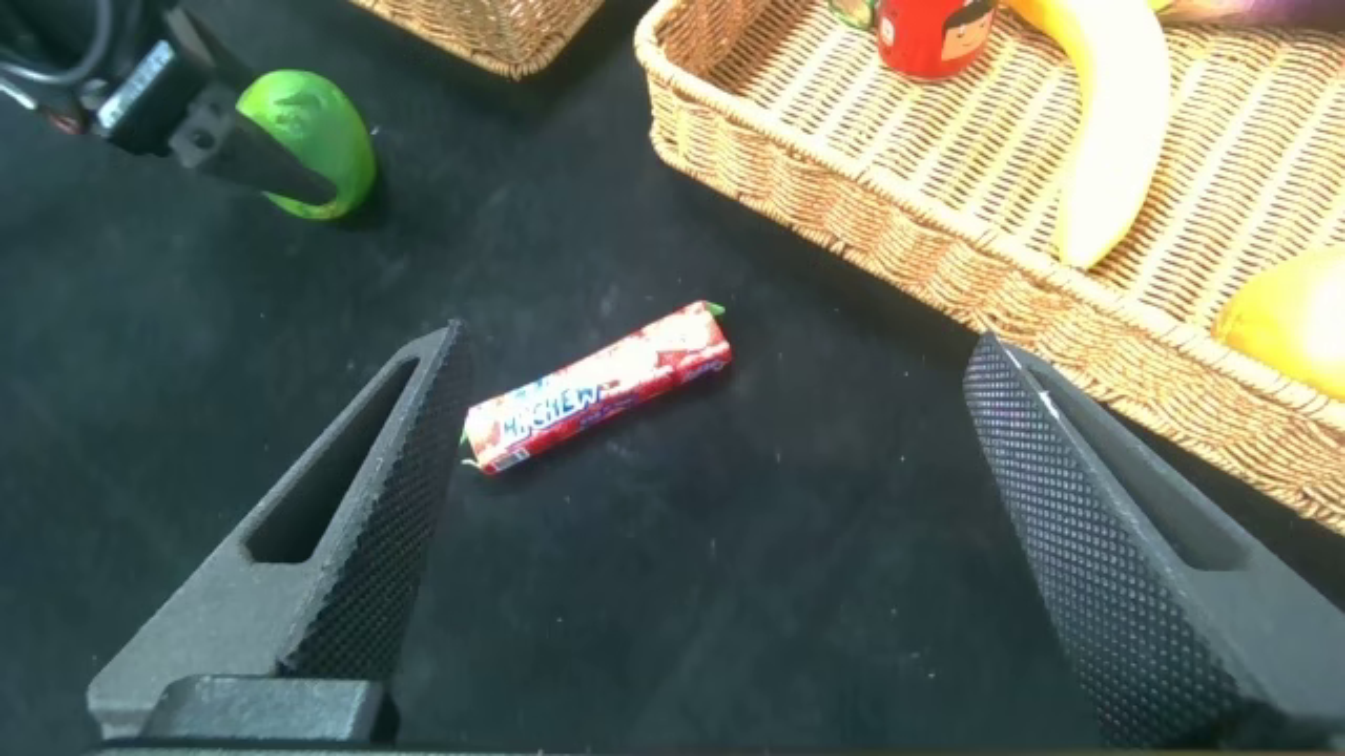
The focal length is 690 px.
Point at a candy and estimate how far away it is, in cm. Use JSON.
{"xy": [675, 349], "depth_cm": 31.6}
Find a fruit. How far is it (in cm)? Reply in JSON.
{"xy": [1104, 30], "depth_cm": 32.8}
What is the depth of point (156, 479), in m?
0.335
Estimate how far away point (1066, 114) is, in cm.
35.2
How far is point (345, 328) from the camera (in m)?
0.358
